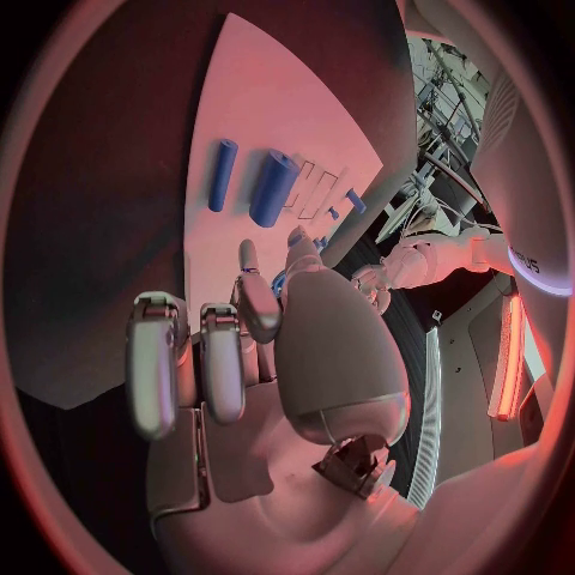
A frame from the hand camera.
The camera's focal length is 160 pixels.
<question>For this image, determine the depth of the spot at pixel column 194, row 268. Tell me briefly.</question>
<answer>The camera is 182 mm from the spot at pixel column 194, row 268.</answer>
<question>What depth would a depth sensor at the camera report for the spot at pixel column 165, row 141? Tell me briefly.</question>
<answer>Somewhere near 76 mm.</answer>
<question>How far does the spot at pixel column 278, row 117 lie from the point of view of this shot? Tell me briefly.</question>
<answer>110 mm from the camera.</answer>
